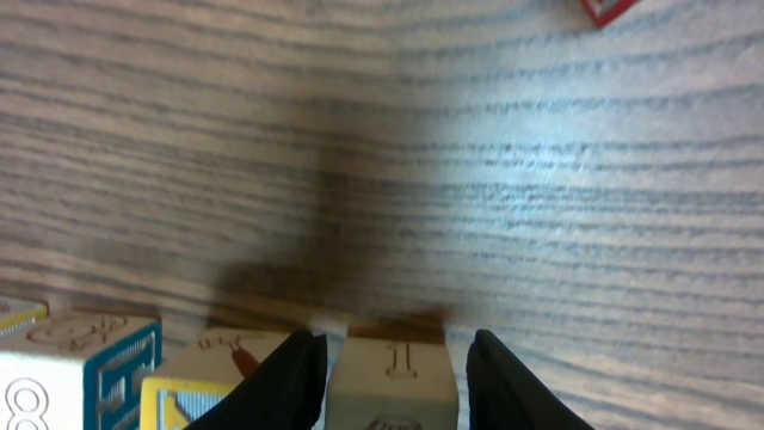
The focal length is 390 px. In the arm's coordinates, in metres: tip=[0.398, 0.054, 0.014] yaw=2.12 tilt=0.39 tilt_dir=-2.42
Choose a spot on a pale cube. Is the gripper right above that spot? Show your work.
Pale cube: at (394, 392)
Going straight down, the gripper lands at: (379, 350)
Gap right in the picture ~ 0.004 m
Gap up in the picture ~ -0.005 m
Picture right, in the arm's axes = (cos(yaw), sin(yaw)) = (cos(2.12), sin(2.12)) = (-0.522, 0.853)
Picture up, in the arm's axes = (-sin(yaw), cos(yaw)) = (-0.853, -0.522)
Move = gap right * picture right + gap up * picture up = 0.004 * (-0.522, 0.853) + (-0.005) * (-0.853, -0.522) = (0.002, 0.006) m
Target = tip + move = (0.398, 0.054) + (0.002, 0.006) = (0.400, 0.060) m
Distance to move = sqrt(0.002**2 + 0.006**2) = 0.006 m
Lined up (within 0.02 m)? 0.006 < 0.02, so yes
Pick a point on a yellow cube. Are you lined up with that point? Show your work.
Yellow cube: at (192, 382)
Going straight down, the gripper lands at: (379, 350)
Gap right in the picture ~ -0.043 m
Gap up in the picture ~ -0.005 m
Picture right, in the arm's axes = (cos(yaw), sin(yaw)) = (cos(2.12), sin(2.12)) = (-0.522, 0.853)
Picture up, in the arm's axes = (-sin(yaw), cos(yaw)) = (-0.853, -0.522)
Move = gap right * picture right + gap up * picture up = -0.043 * (-0.522, 0.853) + (-0.005) * (-0.853, -0.522) = (0.027, -0.034) m
Target = tip + move = (0.398, 0.054) + (0.027, -0.034) = (0.425, 0.020) m
Distance to move = sqrt(0.027**2 + (-0.034)**2) = 0.043 m
Lined up (within 0.02 m)? 0.043 >= 0.02, so no
